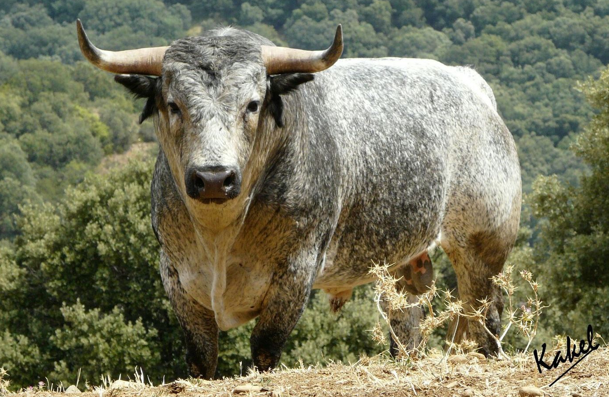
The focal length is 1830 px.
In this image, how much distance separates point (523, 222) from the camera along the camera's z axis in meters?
70.9

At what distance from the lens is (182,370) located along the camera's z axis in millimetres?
53068

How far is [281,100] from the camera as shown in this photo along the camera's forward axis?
523 inches

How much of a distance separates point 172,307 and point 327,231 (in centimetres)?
135

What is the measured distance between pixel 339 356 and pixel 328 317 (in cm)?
181

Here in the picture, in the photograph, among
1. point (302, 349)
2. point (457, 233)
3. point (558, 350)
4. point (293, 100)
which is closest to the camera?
point (558, 350)

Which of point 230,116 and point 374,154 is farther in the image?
point 374,154

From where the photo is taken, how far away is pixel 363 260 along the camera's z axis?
1571 centimetres

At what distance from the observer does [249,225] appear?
13352 millimetres

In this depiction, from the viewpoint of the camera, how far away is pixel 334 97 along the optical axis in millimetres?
15460

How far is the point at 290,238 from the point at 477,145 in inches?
202

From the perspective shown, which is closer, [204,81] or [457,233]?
[204,81]

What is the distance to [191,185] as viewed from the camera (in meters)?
11.2

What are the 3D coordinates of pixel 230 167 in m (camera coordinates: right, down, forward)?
(-0.45, -0.19, 11.23)

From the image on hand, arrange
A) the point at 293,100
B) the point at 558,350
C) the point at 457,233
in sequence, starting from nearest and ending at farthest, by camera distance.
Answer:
1. the point at 558,350
2. the point at 293,100
3. the point at 457,233

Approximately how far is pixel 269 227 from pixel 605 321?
26.4 meters

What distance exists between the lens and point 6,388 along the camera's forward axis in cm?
1144

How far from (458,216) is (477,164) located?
23.2 inches

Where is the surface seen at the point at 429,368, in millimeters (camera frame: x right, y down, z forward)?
(753, 1025, 10992)

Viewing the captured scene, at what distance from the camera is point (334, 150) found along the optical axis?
1462 cm

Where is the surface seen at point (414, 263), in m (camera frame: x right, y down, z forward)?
(1.14, 0.67, 18.87)

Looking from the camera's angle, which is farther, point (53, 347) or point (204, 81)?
point (53, 347)

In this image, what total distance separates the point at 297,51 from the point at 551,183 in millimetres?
34006
